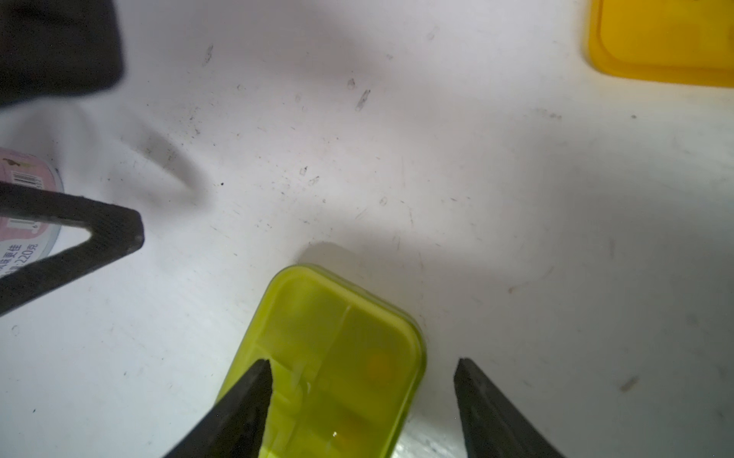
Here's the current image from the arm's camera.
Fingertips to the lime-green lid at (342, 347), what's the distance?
13 millimetres
